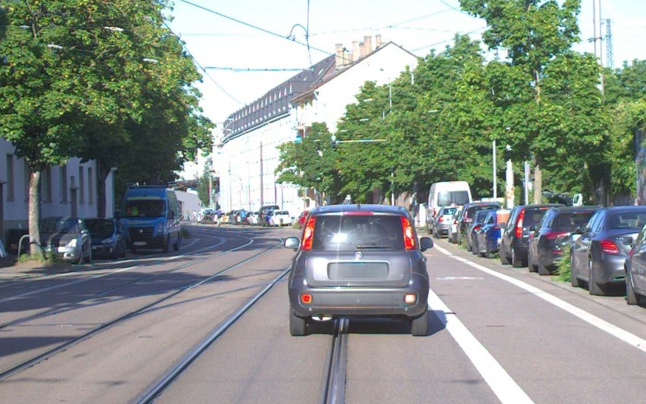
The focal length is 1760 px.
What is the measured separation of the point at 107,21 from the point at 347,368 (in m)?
35.7

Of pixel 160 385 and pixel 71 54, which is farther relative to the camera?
pixel 71 54

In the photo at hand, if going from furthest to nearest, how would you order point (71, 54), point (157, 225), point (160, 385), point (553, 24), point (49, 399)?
point (157, 225) → point (71, 54) → point (553, 24) → point (160, 385) → point (49, 399)

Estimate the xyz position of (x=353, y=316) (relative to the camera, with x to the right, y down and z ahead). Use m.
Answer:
(0.34, 1.25, 19.39)

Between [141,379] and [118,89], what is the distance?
38.4 meters

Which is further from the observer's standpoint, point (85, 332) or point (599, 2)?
point (599, 2)

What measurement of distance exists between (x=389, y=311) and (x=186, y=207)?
50894mm

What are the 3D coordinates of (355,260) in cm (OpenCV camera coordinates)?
(36, 64, 1932)

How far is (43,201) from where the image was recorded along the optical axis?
66.2 meters

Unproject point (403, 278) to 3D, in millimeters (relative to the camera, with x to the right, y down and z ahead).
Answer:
(882, 831, 19270)

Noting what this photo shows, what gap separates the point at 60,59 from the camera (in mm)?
51136

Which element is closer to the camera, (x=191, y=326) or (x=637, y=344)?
(x=637, y=344)

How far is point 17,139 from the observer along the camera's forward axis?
203 feet

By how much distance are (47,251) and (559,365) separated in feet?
124

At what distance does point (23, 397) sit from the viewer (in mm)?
14404

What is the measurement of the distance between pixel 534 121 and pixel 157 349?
29.4 m

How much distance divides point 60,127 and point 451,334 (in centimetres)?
3321

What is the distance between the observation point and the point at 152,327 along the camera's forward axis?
22.6 m

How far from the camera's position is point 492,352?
724 inches

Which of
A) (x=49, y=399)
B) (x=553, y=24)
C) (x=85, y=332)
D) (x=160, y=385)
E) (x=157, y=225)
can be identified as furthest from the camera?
(x=157, y=225)

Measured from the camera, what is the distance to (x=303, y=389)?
1457 cm

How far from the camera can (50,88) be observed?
5251 centimetres

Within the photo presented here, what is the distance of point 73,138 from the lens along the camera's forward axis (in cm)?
5229
